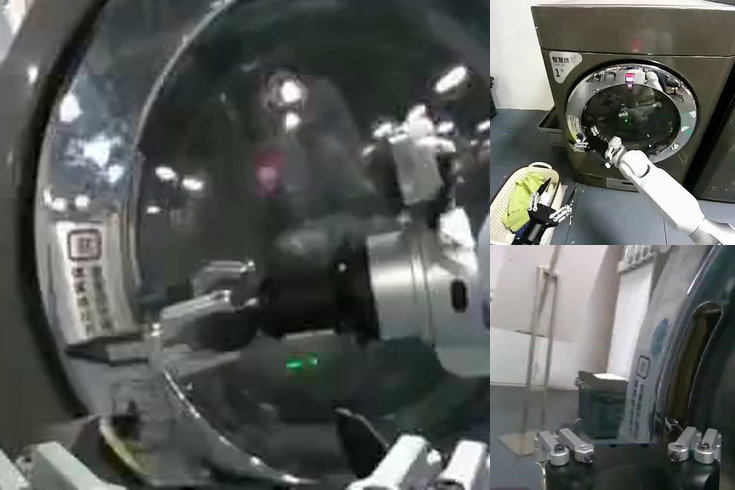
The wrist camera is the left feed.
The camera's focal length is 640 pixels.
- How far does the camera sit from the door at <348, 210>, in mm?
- 555 millimeters.
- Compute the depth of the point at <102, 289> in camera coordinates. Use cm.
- 47.0 centimeters.
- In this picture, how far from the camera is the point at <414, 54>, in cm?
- 56.7 centimeters.
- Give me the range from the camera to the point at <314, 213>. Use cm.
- 54.7 centimeters.
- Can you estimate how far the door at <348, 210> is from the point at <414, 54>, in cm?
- 14.5 centimeters.
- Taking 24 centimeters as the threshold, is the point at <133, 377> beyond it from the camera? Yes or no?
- Yes.
